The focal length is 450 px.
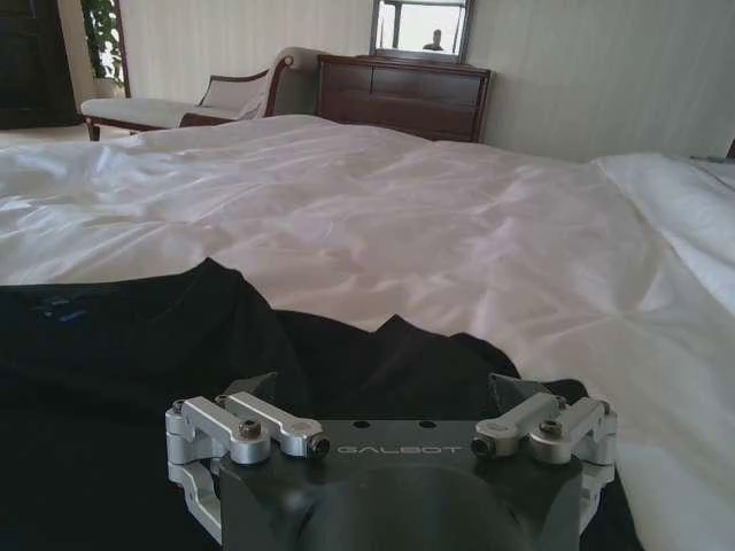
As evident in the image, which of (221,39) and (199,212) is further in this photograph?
(221,39)

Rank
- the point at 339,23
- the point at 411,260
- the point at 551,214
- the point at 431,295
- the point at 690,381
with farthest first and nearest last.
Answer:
1. the point at 339,23
2. the point at 551,214
3. the point at 411,260
4. the point at 431,295
5. the point at 690,381

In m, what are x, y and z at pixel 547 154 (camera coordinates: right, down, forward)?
(1.288, -0.867, 3.131)

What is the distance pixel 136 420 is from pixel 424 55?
3.35 metres

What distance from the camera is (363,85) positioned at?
9.568 feet

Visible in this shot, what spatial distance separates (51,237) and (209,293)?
27.6cm

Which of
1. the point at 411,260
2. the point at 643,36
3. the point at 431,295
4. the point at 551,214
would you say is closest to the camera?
the point at 431,295

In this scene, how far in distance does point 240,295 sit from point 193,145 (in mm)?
794

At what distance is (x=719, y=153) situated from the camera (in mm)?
2810

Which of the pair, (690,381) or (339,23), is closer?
(690,381)

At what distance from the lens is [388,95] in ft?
9.46

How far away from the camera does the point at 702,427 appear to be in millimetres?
301

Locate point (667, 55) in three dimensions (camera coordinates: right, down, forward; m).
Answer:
(1.855, -1.356, 2.718)

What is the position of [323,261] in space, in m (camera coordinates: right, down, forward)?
(-0.046, -0.020, 0.525)

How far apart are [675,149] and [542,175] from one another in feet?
8.21

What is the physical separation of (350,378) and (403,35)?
10.892ft

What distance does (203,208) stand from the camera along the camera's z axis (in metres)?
0.64

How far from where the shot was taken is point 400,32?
10.232 ft

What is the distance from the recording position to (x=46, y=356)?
0.953 ft

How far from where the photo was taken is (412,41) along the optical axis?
10.234ft

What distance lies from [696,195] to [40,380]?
0.98m

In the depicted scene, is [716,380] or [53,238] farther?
[53,238]

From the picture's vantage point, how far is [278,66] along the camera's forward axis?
2.80 meters
